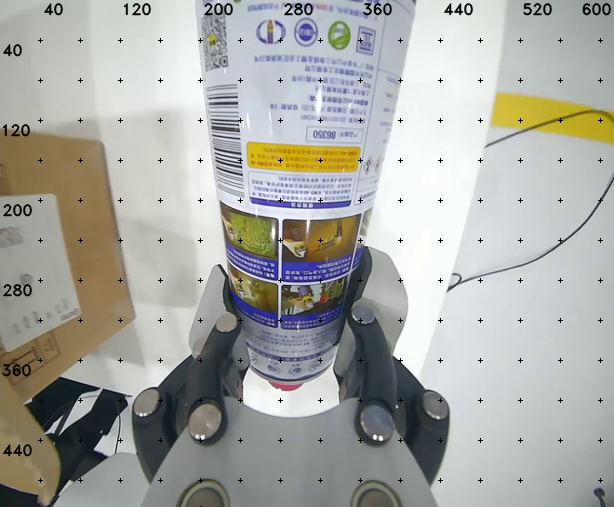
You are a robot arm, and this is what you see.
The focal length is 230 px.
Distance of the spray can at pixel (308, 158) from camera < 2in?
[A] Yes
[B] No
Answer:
[B]
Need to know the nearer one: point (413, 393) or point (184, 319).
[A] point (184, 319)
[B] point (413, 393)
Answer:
[B]
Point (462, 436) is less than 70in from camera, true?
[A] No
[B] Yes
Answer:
[B]
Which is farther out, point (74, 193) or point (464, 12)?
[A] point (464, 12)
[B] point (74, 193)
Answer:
[B]
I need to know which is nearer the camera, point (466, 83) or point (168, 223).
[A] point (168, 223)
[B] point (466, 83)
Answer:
[B]
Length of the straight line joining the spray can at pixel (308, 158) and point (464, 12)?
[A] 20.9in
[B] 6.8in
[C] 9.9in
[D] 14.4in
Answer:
[C]
